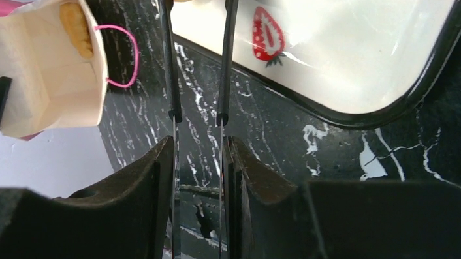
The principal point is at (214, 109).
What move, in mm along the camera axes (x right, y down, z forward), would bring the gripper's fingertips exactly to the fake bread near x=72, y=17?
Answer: -224, -169, 312
